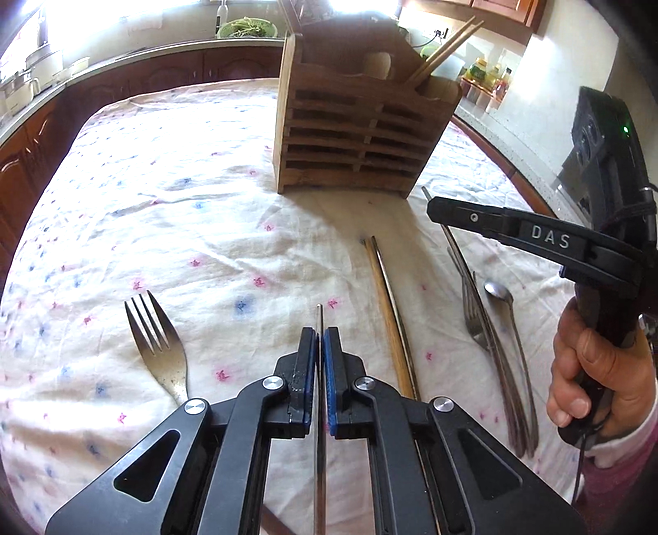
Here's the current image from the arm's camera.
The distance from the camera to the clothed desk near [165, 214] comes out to 178 mm.
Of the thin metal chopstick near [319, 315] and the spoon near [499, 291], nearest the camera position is the thin metal chopstick.
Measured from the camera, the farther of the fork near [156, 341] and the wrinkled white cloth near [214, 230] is the wrinkled white cloth.
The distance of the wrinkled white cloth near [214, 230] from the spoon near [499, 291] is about 263 mm.
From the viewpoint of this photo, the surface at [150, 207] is 178 mm away.
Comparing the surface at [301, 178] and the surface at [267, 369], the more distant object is the surface at [301, 178].
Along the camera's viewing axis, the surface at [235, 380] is 125 mm out.
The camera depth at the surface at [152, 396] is 107 mm.
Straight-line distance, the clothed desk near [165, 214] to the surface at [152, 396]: 140 mm.
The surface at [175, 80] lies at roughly 732 mm from the camera.
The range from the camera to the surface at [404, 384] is 141 mm.
